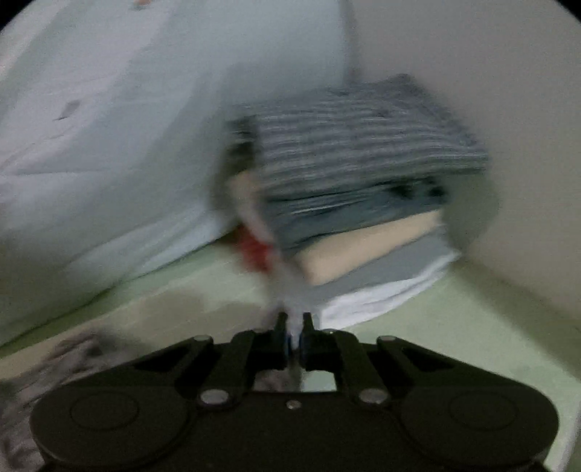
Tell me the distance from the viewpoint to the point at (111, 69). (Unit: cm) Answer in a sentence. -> Its depth is about 21.5 centimetres.
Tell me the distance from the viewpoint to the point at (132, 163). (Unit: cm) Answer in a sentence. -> Its depth is about 30.1 centimetres.
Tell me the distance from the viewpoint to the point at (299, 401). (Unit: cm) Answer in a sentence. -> Its depth is about 5.5 centimetres.
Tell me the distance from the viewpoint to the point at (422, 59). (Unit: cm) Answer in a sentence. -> Its depth is about 31.3 centimetres.
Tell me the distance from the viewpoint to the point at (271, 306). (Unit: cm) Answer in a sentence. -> Its depth is about 35.7 centimetres.
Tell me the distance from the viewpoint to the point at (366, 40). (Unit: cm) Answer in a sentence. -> Its depth is about 36.2 centimetres.
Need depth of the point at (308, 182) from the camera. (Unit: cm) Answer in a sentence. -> The point at (308, 182) sits about 23.9 centimetres away.
